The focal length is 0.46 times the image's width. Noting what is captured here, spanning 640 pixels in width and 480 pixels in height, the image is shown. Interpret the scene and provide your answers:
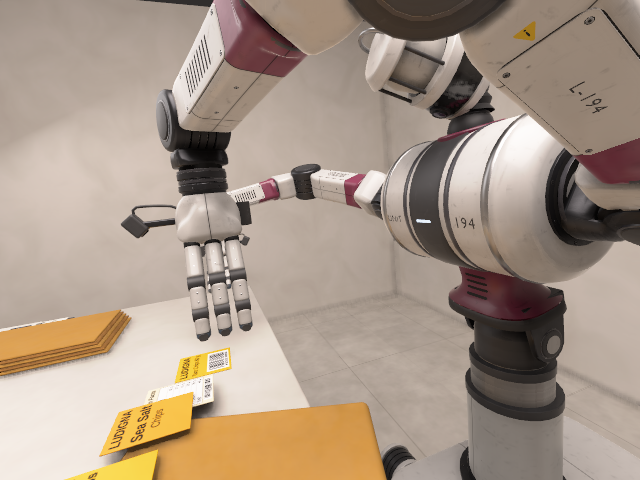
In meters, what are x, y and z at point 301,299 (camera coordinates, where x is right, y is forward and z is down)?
(-0.186, 3.104, 0.597)

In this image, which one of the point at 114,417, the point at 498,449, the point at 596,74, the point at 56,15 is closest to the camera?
the point at 596,74

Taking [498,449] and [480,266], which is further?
[498,449]

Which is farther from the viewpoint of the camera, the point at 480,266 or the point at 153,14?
the point at 153,14

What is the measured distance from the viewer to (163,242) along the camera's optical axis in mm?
2634

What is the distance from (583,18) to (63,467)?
877mm

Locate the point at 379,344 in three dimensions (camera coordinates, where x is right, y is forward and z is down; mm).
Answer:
(455, 2367, 800)

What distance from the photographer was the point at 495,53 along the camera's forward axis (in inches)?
7.28

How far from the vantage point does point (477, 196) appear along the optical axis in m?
0.390

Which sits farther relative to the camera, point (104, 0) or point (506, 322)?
point (104, 0)

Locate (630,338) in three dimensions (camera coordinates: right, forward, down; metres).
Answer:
(1.513, 1.508, 0.480)

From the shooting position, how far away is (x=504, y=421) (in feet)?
1.784

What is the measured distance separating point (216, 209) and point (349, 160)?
289.4 cm

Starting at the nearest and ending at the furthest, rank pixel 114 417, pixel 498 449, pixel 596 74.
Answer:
pixel 596 74 → pixel 498 449 → pixel 114 417

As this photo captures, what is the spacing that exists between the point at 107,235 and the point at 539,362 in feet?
9.439

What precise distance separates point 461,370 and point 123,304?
103.24 inches

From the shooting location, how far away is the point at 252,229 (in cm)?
287.2

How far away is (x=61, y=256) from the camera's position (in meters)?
2.406

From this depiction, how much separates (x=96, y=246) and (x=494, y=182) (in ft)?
9.533

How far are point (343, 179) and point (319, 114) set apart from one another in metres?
2.378

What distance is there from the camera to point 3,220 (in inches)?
89.24

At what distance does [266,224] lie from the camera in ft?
9.548

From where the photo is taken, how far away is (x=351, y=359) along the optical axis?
219.5 centimetres
